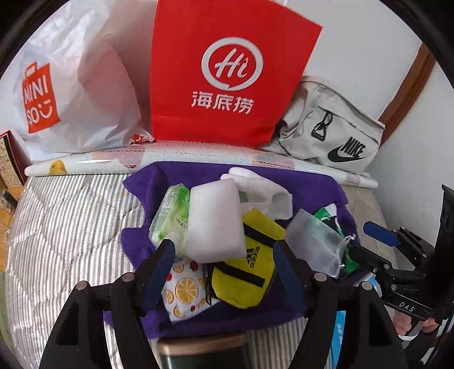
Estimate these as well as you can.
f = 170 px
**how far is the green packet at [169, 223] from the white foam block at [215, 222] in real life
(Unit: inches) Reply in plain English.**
The distance from the white foam block at [215, 222] to the green packet at [169, 223] is 1.7 inches.

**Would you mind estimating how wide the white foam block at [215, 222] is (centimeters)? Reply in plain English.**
The width of the white foam block at [215, 222] is 5.2 centimeters.

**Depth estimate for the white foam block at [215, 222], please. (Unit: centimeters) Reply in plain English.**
Measured from the camera, the white foam block at [215, 222] is 16.2 centimeters away.

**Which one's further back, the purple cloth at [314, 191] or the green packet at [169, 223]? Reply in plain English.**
Checking the purple cloth at [314, 191] against the green packet at [169, 223], the farther from the camera turns out to be the purple cloth.

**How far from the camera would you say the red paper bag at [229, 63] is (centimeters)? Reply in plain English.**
Relative to the camera, the red paper bag at [229, 63] sits at a depth of 18.6 centimeters.

